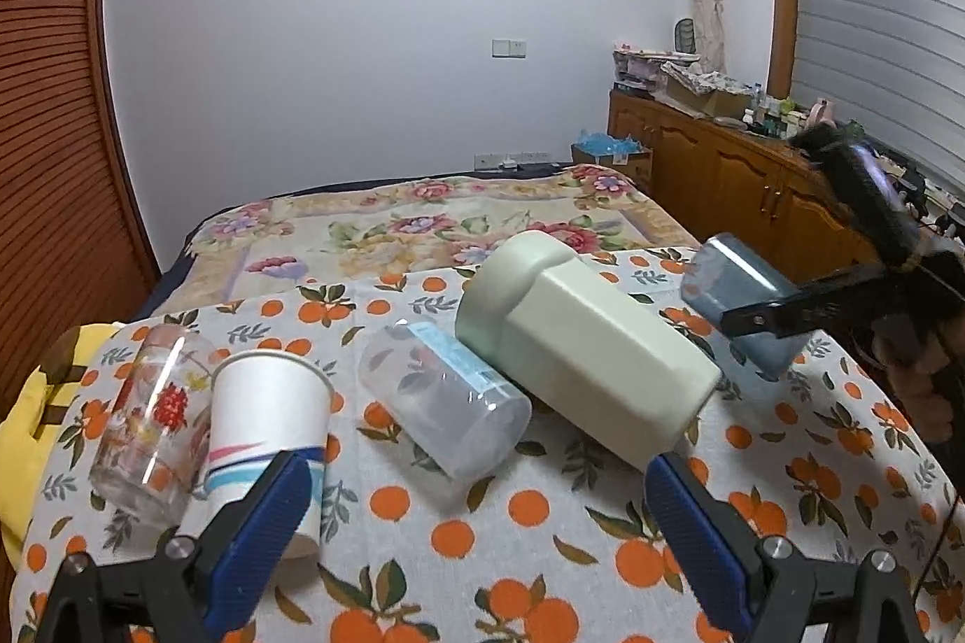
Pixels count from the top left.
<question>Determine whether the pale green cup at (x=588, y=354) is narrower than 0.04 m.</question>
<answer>No.</answer>
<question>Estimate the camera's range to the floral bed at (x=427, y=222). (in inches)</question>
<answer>42.5 in.</answer>
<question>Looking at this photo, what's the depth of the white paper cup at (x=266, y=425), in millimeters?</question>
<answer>170 mm.</answer>
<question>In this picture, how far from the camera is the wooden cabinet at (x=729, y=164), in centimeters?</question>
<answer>136.0 cm.</answer>
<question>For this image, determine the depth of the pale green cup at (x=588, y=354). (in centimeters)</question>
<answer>20.2 cm.</answer>
